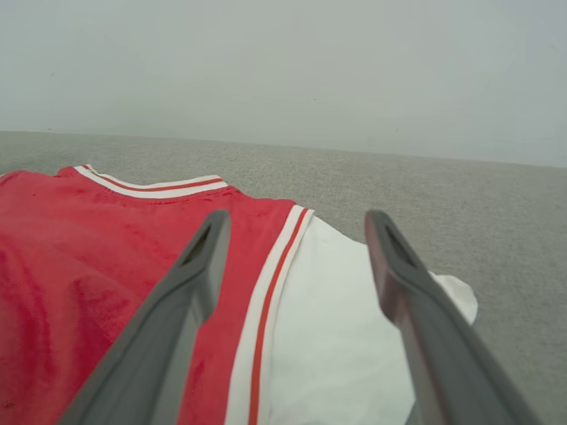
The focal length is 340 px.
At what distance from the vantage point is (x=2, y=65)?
63.4 centimetres

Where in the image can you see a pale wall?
(293, 45)

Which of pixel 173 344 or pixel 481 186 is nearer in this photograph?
pixel 173 344

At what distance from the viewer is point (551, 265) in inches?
8.64

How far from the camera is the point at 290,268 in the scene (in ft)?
0.728

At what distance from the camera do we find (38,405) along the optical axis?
0.117 metres

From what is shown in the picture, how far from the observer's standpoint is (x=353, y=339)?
180 millimetres

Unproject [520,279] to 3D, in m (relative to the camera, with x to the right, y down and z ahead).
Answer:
(0.150, 0.043, 0.210)

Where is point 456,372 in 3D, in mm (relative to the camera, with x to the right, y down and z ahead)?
(31, 29, 61)

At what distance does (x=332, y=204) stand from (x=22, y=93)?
2.342 feet

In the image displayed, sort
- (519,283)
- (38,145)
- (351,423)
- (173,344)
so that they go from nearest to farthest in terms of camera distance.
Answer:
(173,344) → (351,423) → (519,283) → (38,145)

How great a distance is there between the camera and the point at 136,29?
535 mm

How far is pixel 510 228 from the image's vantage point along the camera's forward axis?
253mm

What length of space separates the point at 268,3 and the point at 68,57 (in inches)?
15.07

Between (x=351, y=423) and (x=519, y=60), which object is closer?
(x=351, y=423)

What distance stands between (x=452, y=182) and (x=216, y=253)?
0.286 meters

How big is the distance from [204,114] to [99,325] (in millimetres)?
496

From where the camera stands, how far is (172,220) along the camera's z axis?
257mm
